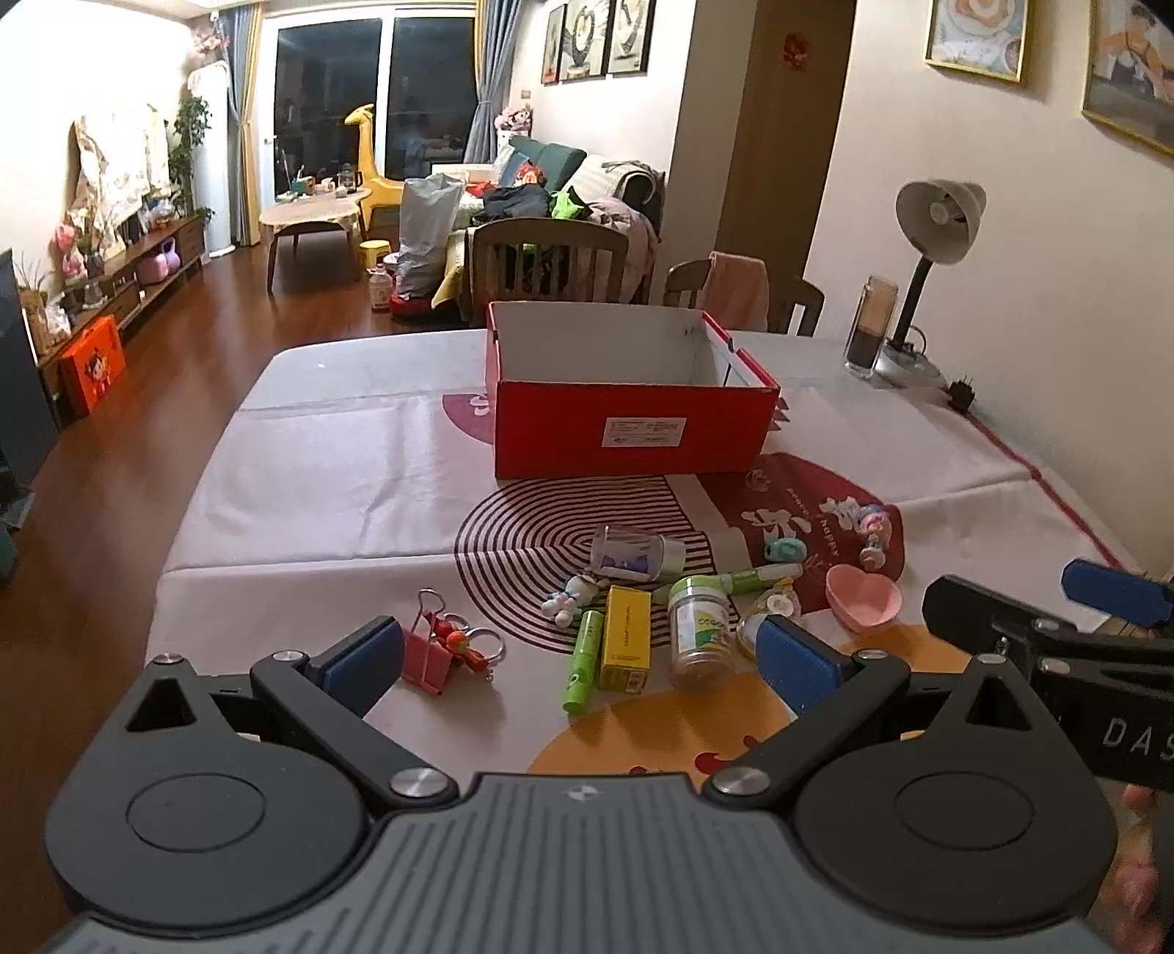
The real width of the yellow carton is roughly 3 cm.
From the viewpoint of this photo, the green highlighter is 37 cm away.
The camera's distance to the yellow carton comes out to 35 cm.
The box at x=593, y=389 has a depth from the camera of 48 cm.
